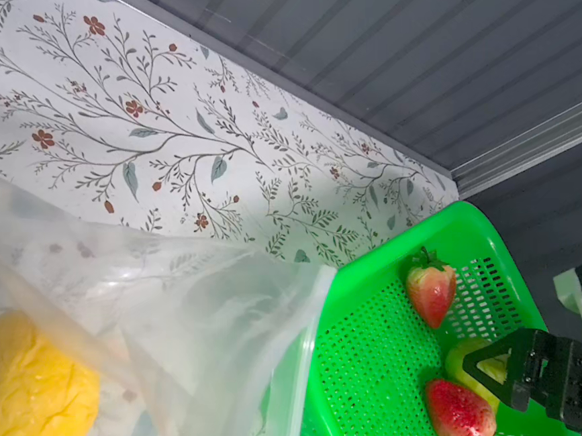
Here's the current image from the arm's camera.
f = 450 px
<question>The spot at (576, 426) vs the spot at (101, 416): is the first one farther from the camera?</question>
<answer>Yep.</answer>
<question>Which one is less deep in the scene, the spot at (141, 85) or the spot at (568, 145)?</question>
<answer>the spot at (141, 85)</answer>
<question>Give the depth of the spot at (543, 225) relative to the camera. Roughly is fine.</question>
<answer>Roughly 76 cm from the viewpoint.</answer>
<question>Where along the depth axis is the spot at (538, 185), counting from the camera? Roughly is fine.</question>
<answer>78 cm from the camera.</answer>
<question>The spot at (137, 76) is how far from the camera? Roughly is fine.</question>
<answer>About 40 cm.</answer>
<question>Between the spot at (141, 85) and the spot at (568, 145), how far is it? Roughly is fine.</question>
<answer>I'd say 64 cm.</answer>
